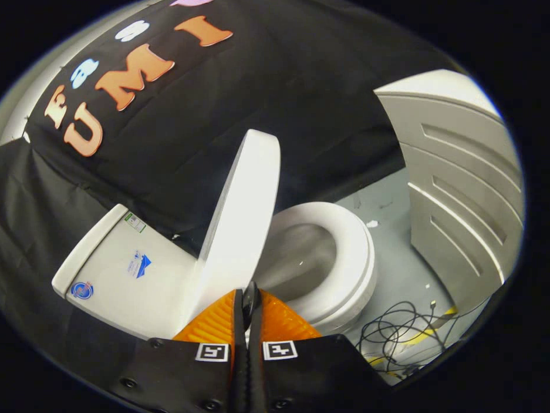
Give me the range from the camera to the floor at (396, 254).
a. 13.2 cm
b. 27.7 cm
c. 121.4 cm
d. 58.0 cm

d

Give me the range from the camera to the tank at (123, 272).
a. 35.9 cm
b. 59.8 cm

a

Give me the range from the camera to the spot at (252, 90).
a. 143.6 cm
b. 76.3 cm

b

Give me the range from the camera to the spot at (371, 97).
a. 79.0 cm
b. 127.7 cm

a

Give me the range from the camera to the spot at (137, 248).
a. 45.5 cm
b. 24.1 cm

a

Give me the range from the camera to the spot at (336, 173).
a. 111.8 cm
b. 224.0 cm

a

